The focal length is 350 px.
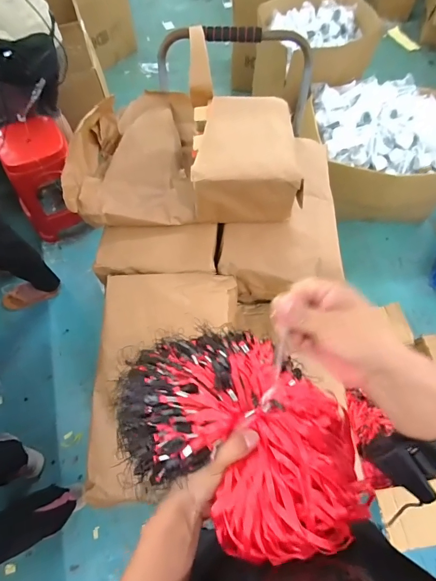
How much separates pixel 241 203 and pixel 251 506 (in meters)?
0.810

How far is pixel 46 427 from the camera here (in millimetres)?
1450

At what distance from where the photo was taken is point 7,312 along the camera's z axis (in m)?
1.650

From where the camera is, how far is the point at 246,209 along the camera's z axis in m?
1.026

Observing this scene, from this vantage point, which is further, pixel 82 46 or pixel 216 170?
pixel 82 46

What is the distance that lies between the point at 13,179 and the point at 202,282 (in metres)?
1.054

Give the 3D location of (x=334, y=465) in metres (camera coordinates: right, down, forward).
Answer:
(0.122, 0.183, 0.364)

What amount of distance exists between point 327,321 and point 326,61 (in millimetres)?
1912

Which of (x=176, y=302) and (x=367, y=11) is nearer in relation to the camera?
(x=176, y=302)

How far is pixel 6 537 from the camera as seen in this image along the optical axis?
3.307 ft

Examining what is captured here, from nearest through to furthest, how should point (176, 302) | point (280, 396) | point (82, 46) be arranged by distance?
point (280, 396) → point (176, 302) → point (82, 46)

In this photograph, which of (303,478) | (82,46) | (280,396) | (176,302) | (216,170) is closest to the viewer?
(303,478)

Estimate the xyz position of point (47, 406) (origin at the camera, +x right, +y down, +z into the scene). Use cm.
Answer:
(-72.5, 49.2, 147.9)

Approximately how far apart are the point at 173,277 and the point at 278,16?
4.944 ft

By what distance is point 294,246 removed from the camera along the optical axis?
1.063 m

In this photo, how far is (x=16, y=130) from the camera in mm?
1418

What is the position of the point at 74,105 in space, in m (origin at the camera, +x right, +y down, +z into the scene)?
(-0.707, -0.911, 1.718)

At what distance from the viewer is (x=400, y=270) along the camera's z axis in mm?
1811

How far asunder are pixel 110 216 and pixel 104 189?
102 mm

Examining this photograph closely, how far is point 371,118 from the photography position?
158.2cm

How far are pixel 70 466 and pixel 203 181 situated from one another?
1258mm

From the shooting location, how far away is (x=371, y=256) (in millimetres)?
1891

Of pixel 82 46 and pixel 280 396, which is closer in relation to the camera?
pixel 280 396
